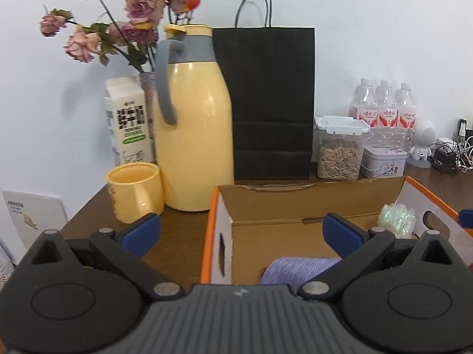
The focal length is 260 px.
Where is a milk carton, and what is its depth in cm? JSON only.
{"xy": [125, 100], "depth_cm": 45.4}
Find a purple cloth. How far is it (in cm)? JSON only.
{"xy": [294, 271], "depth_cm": 23.1}
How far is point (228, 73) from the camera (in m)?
0.51
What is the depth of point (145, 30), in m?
0.39
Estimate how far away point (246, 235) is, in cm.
36.4
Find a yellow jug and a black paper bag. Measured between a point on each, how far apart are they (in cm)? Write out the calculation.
Yellow jug: pixel (191, 102), depth: about 37.6 cm
Black paper bag: pixel (267, 65), depth: about 49.4 cm
Difference across the image: about 16.2 cm
Depth difference = 49.4 - 37.6 = 11.8 cm
Distance = sqrt(difference across the image^2 + depth difference^2) = sqrt(16.2^2 + 11.8^2) = 20.0 cm
